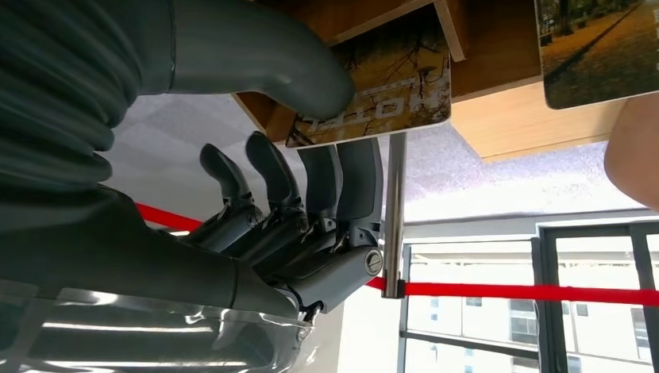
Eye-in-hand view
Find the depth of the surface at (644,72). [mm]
68mm
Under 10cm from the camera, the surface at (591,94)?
yes
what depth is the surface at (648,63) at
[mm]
68mm
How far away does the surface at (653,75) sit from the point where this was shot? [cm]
6.7cm
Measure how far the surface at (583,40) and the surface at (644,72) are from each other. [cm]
1.3cm
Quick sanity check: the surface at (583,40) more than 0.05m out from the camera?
yes
